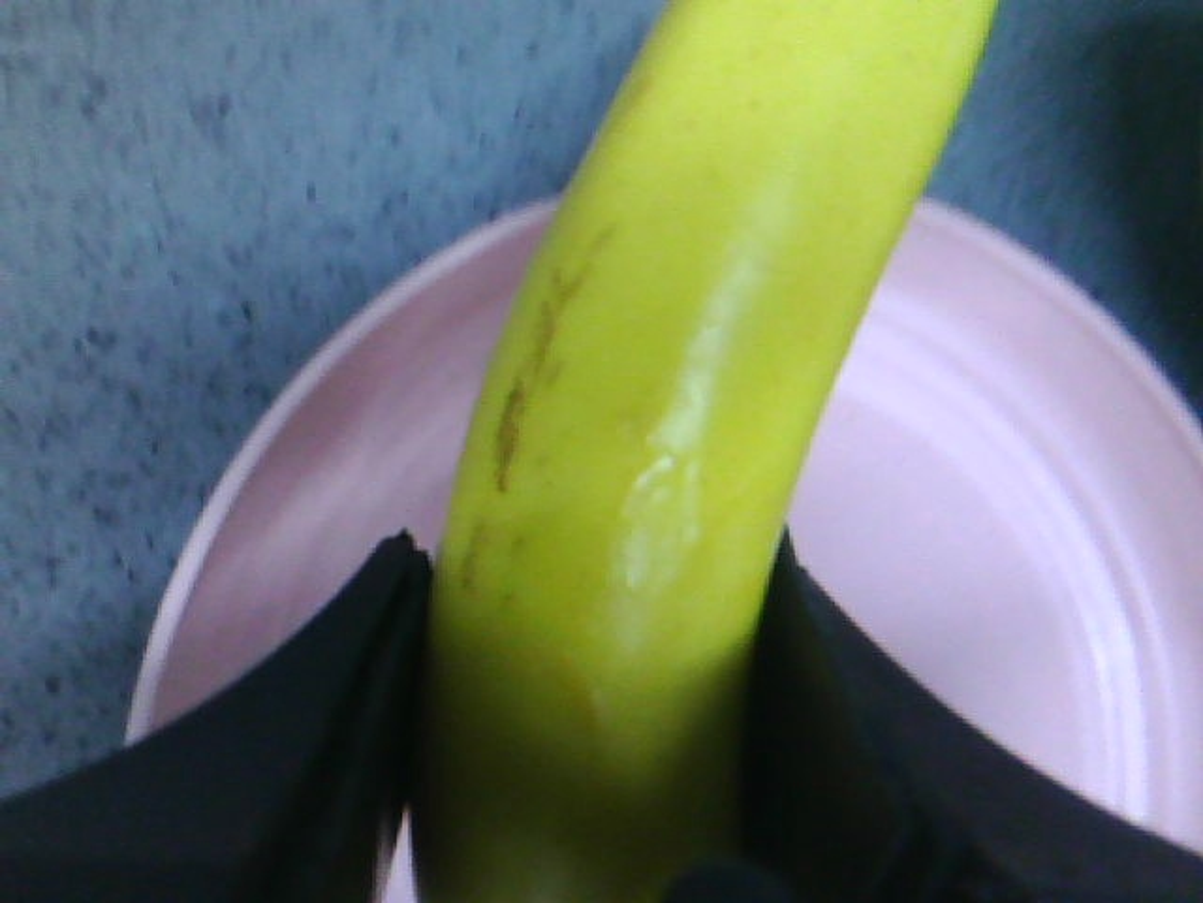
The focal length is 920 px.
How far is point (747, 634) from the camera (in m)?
0.10
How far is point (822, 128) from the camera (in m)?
0.10
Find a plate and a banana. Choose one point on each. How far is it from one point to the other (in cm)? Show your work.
Plate: at (997, 508), depth: about 17.5 cm
Banana: at (703, 273), depth: about 9.8 cm
Gap in the image plane: about 7.2 cm
Depth gap = 17.5 - 9.8 = 7.7 cm
Total distance = sqrt(gap in the image plane^2 + depth gap^2) = sqrt(7.2^2 + 7.7^2) = 10.5 cm
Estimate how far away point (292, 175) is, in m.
0.17
